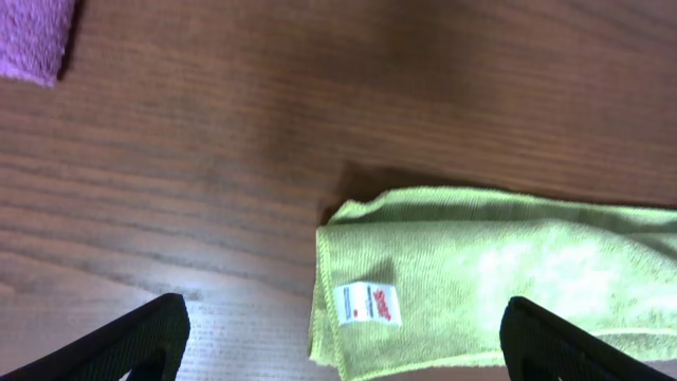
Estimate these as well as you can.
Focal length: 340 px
To move the purple cloth near column 34, row 19 closer to the middle of the picture, which way would it have to go, left or right?
=> right
Moving the purple cloth near column 34, row 19 away from the photo's centre by pulling: which side is the puller on, right or left?
=> left
